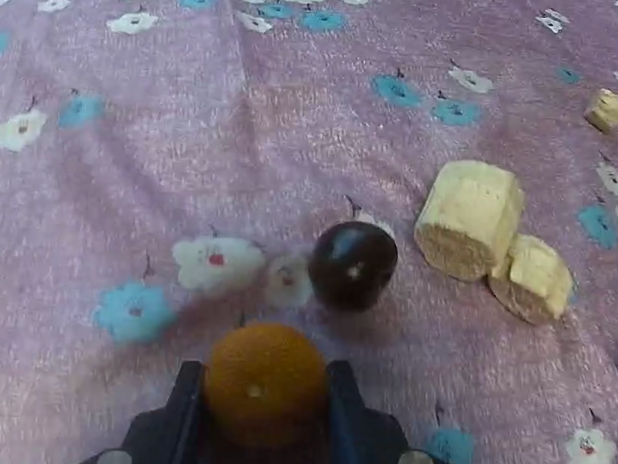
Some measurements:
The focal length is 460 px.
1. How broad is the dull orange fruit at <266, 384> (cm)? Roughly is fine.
Around 3cm
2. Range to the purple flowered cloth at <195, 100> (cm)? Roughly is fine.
Around 18cm
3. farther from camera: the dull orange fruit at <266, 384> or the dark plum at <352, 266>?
The dark plum
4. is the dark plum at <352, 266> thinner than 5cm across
Yes
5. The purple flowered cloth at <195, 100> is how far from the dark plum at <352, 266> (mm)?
Around 101mm
